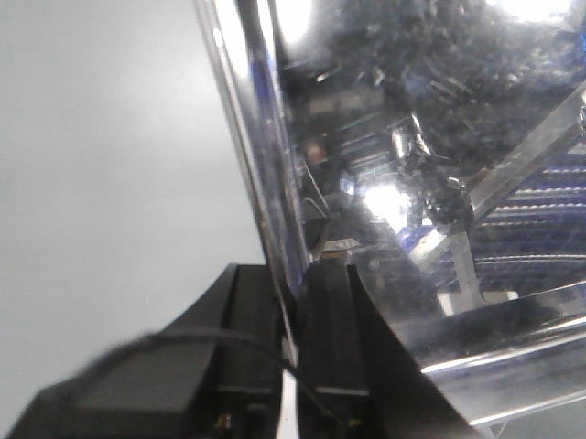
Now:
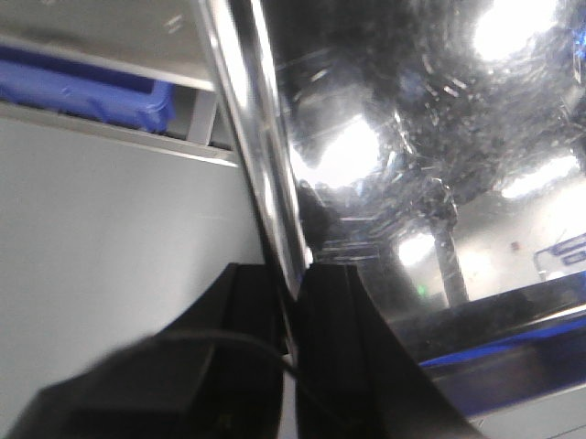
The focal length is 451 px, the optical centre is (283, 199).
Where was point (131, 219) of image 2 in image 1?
[142, 225]
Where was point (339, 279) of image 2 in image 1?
on the gripper
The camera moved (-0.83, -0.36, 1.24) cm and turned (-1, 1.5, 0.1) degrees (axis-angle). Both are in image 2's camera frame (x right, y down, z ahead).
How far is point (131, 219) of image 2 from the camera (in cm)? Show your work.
Match in image 1: (142, 225)
Lens distortion: small
Corrected for the turn = (142, 225) rotated by (1, -1.5, -0.1) degrees = (129, 218)
Disparity in x = 129 - 131 = -2 px, too small to triangulate
Depth: about 98.5 cm
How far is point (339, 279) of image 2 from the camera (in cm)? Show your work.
Match in image 1: it moves with the camera, so can't triangulate
Depth: about 10.6 cm
